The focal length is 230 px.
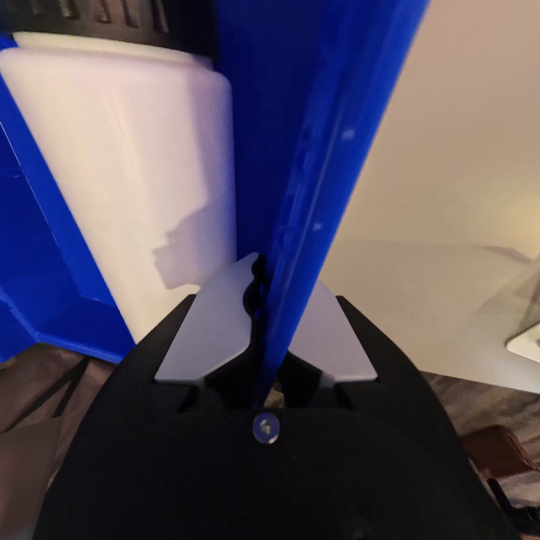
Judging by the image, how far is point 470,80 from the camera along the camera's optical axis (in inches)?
8.59

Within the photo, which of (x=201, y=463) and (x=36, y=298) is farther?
(x=36, y=298)

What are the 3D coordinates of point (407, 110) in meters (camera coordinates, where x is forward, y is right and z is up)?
(0.234, 0.142, 0.164)

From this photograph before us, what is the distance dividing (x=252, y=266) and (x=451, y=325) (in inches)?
18.40

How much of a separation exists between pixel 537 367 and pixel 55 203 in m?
0.887

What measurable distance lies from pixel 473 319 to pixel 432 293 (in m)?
0.115

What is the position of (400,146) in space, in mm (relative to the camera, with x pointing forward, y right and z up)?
(253, 146, 137)

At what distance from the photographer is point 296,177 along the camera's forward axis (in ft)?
0.259

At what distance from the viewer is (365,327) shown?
8.1 cm

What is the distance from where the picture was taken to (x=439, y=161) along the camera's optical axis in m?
0.259

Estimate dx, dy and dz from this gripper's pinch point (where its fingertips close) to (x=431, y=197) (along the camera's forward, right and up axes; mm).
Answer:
(138, 203, 85)

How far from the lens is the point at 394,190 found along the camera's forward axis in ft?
0.921

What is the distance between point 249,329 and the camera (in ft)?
0.262

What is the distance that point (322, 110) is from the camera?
6.0 cm

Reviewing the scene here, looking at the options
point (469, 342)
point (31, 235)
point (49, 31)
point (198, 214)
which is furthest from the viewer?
point (469, 342)

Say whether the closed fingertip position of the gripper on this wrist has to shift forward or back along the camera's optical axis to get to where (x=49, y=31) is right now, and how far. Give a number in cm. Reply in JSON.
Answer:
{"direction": "back", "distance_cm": 8.8}

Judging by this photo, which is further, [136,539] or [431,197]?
[431,197]

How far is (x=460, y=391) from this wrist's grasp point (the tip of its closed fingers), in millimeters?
2452

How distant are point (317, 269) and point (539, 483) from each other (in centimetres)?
516.3

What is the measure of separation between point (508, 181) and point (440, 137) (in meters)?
0.107

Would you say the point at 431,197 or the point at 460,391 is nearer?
the point at 431,197

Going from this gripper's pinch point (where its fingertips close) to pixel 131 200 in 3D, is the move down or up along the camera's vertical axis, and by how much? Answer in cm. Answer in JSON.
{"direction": "up", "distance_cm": 1.9}

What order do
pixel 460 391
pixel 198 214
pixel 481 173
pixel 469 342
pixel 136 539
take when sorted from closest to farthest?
pixel 136 539
pixel 198 214
pixel 481 173
pixel 469 342
pixel 460 391

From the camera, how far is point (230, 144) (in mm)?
96

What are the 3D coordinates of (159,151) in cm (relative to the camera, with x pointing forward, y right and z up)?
(7.4, -3.6, 3.9)

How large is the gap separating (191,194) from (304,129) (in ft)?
0.169

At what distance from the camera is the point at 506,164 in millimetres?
258
